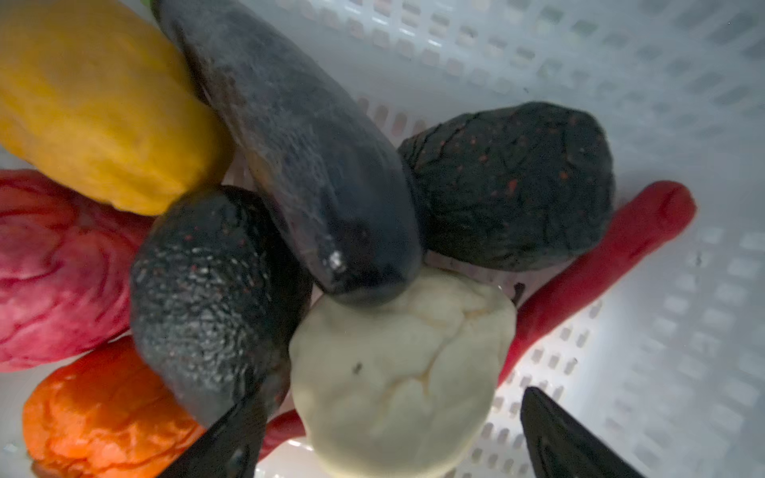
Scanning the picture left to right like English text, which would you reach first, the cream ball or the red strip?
The cream ball
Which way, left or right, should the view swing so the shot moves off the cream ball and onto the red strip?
Right
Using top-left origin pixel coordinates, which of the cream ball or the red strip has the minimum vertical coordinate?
The red strip
